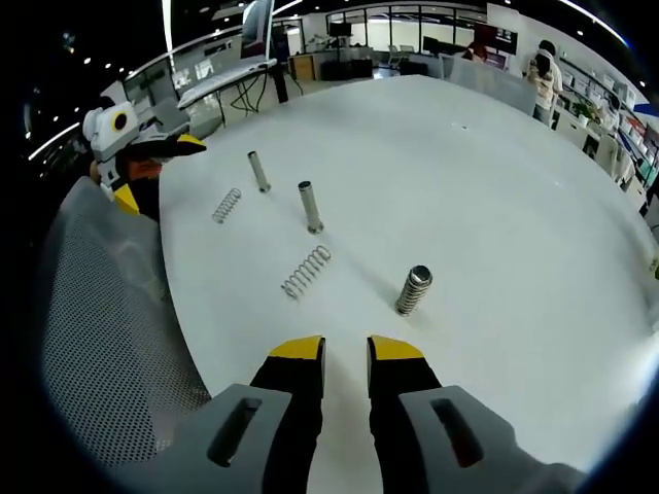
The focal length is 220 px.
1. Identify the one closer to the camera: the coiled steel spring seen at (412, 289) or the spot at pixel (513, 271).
coiled steel spring seen at (412, 289)
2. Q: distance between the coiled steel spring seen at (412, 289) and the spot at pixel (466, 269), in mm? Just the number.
90
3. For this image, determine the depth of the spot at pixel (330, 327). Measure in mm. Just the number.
161
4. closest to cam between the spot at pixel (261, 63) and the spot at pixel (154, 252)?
spot at pixel (154, 252)
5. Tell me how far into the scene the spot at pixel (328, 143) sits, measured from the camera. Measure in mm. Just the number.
344
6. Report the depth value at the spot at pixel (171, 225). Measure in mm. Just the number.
260
